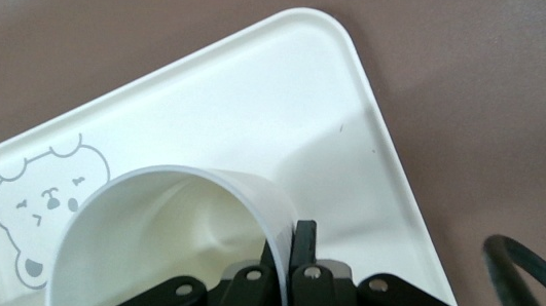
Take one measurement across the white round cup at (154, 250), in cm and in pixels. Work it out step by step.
Actual span ~ 8.1 cm
Edges: (57, 251), (290, 249)
Span in the image = sqrt((290 - 57)**2 + (251 - 249)**2) = 233 px
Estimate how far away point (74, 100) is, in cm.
27.6
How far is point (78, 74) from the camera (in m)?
0.276
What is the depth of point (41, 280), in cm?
28.0
